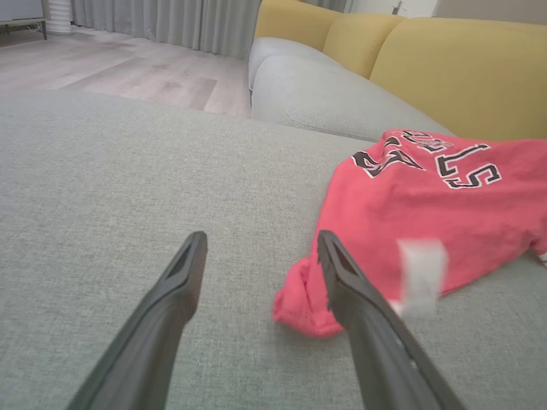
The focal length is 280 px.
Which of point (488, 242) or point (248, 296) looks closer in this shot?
point (248, 296)

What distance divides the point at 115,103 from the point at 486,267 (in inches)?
17.90

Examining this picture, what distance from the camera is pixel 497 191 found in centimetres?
27.6

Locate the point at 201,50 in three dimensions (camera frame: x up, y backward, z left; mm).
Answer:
(1788, -3231, 833)

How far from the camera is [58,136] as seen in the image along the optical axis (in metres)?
0.261

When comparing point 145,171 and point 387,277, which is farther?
point 145,171

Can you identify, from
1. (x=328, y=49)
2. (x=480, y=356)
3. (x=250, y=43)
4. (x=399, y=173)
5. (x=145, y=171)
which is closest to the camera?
(x=480, y=356)

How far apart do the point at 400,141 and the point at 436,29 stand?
1.076 meters

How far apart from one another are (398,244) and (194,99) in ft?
5.621

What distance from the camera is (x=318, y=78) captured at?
38.59 inches

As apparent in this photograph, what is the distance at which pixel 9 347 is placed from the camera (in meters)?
0.117

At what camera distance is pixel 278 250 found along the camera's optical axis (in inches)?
7.82

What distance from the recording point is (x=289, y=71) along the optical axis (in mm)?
1050

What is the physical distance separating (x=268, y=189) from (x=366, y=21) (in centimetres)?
195.3

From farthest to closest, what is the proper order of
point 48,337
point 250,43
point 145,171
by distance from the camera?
point 250,43
point 145,171
point 48,337

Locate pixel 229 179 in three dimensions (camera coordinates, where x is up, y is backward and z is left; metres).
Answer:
(0.023, -0.253, 0.040)

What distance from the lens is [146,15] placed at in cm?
300.2

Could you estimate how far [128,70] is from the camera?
189.2cm

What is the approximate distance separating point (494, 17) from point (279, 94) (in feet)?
3.609

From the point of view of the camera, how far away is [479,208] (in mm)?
262

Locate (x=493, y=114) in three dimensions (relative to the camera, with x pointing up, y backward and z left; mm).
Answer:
(251, -785, -604)

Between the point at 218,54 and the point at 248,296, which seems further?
the point at 218,54

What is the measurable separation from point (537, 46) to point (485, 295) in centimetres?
85.6
